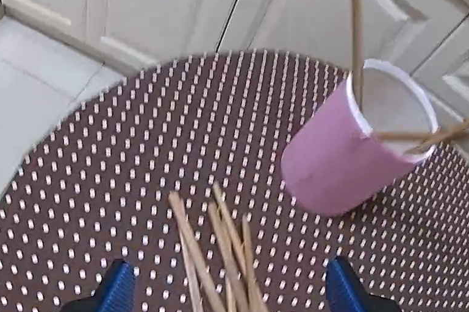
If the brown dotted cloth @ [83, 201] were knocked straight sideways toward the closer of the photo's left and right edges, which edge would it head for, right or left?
Left
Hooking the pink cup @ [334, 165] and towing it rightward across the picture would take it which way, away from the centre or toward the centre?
Away from the centre
